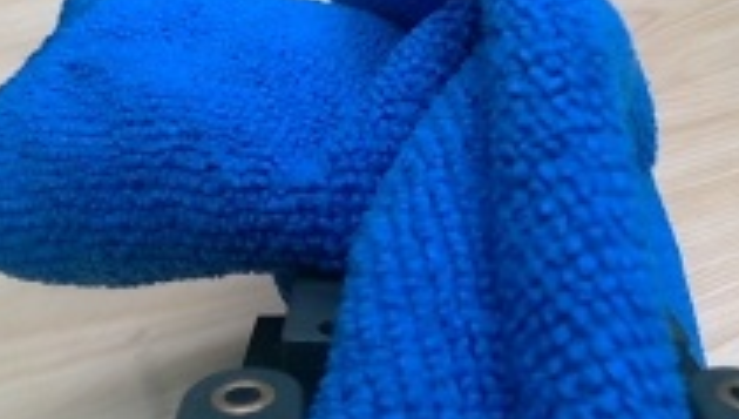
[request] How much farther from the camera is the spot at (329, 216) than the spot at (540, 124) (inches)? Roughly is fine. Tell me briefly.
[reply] Something like 1 inch.
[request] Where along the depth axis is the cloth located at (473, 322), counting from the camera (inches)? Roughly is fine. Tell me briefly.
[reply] Depth: 3 inches.
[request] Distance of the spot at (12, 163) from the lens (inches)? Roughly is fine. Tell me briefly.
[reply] Roughly 5 inches from the viewpoint.
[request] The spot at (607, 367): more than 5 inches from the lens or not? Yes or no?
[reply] no
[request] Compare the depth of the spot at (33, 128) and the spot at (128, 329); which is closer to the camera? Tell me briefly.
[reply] Looks like the spot at (33, 128).
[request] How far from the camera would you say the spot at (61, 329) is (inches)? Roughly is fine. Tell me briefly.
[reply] Around 8 inches.
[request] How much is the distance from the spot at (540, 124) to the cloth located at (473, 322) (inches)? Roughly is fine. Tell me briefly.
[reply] Best guess: 1 inch.
